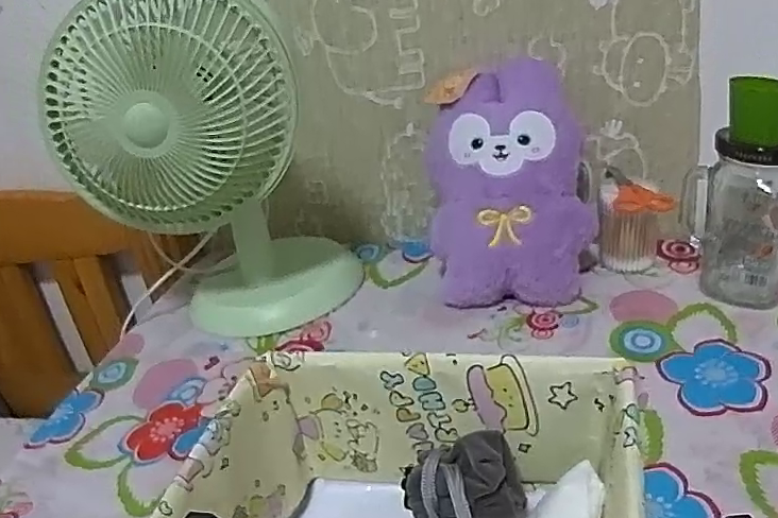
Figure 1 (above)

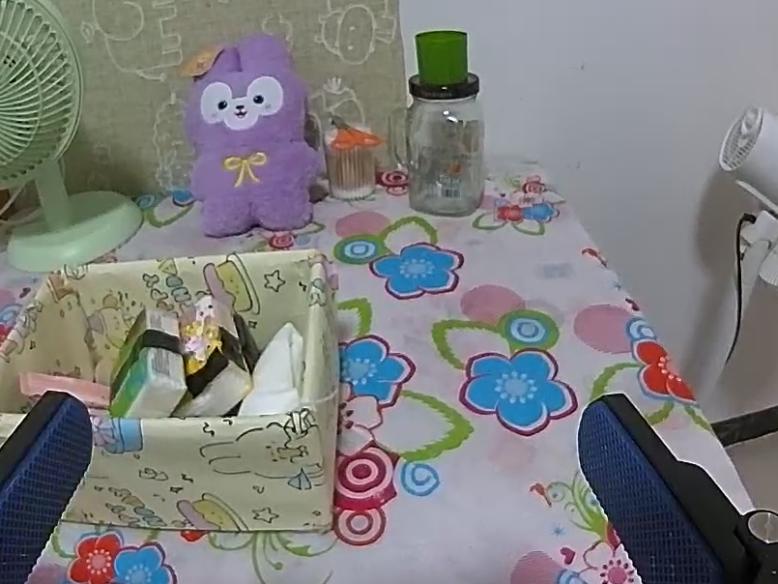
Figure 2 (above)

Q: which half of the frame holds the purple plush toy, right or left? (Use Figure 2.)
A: left
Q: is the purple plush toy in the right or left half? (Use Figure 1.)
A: right
